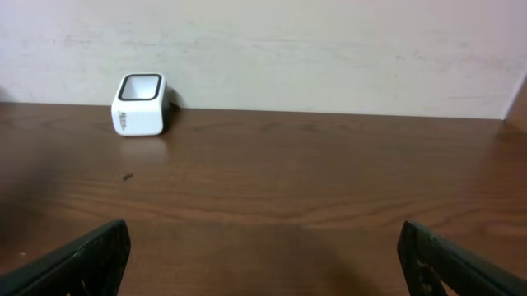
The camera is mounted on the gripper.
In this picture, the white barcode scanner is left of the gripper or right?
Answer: left
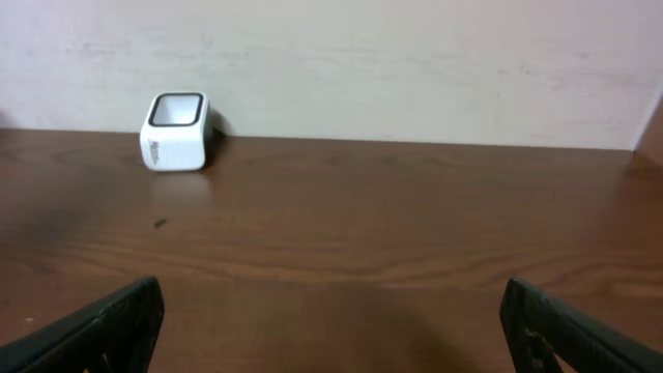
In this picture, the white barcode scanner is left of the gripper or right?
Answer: left
